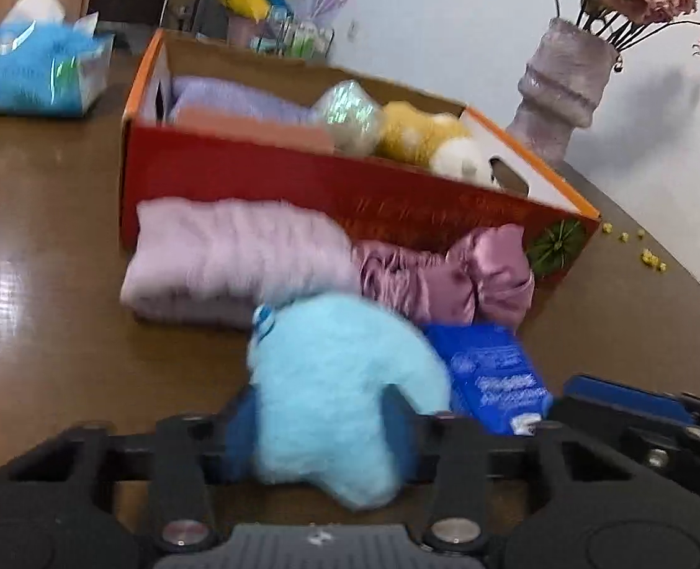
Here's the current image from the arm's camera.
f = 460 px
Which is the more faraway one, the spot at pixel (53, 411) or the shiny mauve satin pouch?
shiny mauve satin pouch

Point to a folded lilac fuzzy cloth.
(225, 259)

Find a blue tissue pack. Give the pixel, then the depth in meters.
(26, 67), 0.26 meters

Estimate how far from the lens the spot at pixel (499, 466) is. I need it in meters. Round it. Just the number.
0.09

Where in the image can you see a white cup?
white cup not found

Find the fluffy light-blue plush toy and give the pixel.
(342, 390)

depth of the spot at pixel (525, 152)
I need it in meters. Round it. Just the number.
0.39

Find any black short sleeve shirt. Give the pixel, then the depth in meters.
not in view

